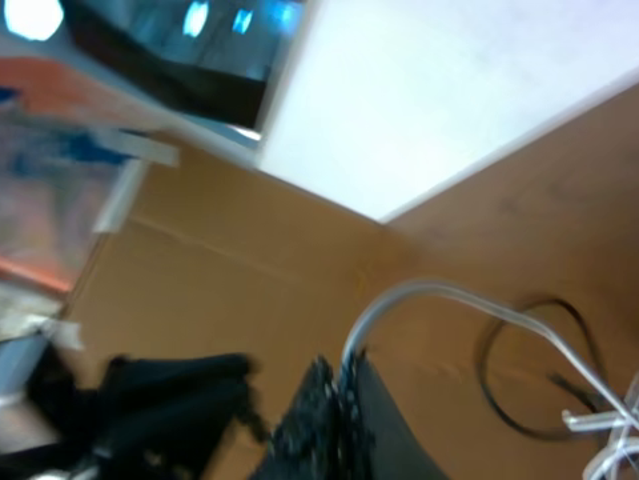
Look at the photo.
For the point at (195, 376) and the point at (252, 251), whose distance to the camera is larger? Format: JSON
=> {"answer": "point at (252, 251)"}
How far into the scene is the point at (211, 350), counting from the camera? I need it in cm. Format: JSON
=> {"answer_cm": 95.2}
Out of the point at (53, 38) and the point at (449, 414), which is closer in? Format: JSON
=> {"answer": "point at (449, 414)"}
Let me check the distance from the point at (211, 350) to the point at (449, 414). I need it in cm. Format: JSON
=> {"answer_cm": 57.3}
